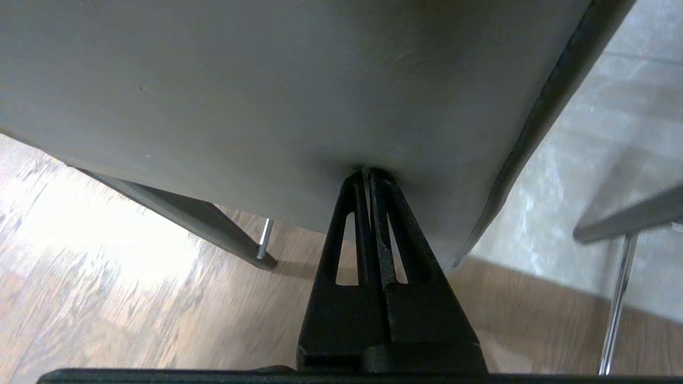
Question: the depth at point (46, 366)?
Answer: I'd say 81.7 centimeters.

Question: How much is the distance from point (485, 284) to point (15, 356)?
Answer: About 114.5 centimeters apart.

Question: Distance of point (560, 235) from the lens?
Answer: Somewhere near 69.3 centimeters.

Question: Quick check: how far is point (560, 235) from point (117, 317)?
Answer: Best guess: 102.5 centimeters.

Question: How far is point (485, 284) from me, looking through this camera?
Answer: Maybe 68.8 centimeters.

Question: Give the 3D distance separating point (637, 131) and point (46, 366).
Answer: About 146.2 centimeters.

